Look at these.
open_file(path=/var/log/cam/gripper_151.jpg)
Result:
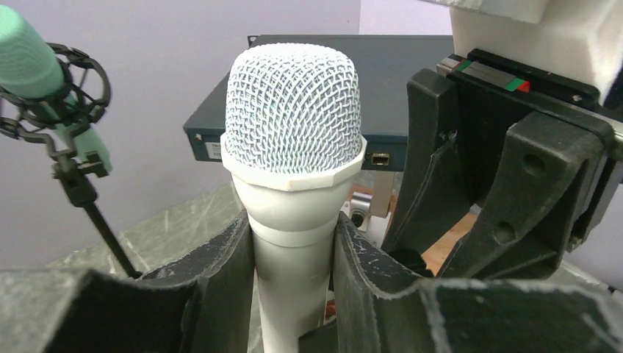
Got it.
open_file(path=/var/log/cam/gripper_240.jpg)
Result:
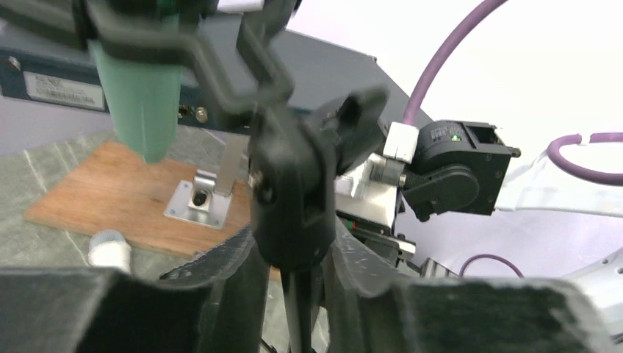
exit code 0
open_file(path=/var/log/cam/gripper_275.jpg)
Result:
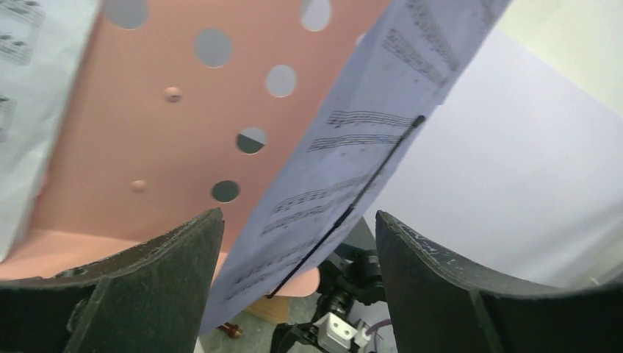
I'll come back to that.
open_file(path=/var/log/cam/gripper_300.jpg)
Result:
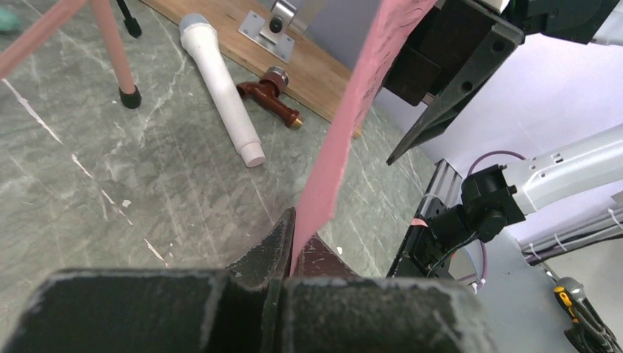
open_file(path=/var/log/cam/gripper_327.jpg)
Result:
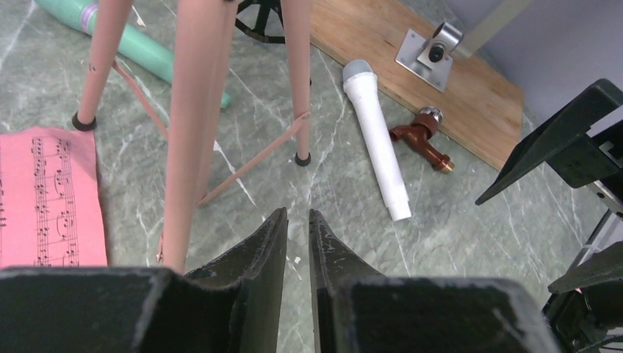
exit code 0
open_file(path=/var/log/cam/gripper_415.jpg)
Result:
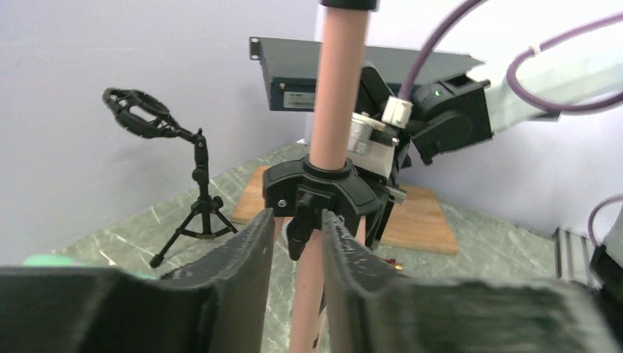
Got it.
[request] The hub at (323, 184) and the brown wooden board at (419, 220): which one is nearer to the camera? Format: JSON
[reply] {"result": "hub"}
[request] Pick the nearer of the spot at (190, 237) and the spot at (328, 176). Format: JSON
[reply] {"result": "spot at (328, 176)"}
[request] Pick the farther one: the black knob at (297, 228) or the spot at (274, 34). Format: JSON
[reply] {"result": "spot at (274, 34)"}
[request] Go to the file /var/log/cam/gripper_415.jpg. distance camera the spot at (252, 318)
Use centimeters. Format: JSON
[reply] {"result_cm": 9.1}
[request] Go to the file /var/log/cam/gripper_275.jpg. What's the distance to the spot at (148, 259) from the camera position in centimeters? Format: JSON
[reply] {"result_cm": 8.5}
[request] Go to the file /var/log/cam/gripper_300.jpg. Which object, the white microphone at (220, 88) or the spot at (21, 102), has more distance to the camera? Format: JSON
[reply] {"result": "white microphone at (220, 88)"}
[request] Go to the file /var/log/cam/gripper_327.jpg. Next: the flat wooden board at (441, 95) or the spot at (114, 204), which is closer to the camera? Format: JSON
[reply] {"result": "spot at (114, 204)"}
